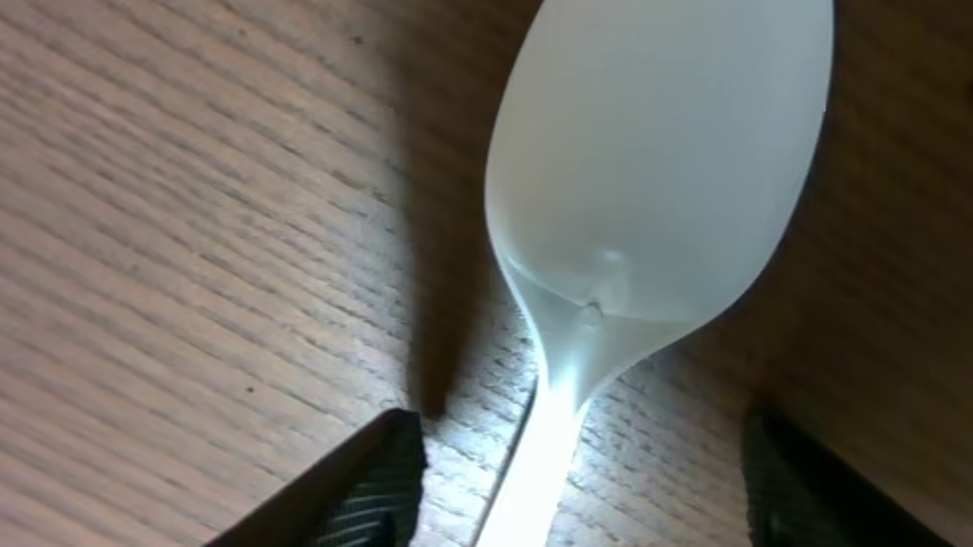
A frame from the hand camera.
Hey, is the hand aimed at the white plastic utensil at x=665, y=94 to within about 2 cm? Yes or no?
No.

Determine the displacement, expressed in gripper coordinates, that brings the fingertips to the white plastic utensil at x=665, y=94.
Right 1.2 cm; up 5.1 cm; forward 0.6 cm.

